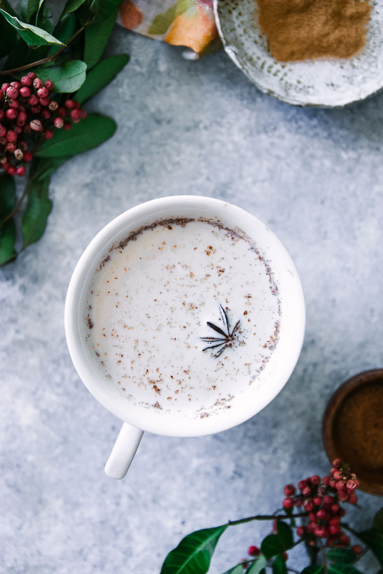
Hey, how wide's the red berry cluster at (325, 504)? 1.5 in.
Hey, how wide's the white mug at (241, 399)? 4.0 in.
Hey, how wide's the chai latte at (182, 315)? 3.3 in.
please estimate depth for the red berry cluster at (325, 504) 13.5 in.
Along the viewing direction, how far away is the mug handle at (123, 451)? 12.4 in.
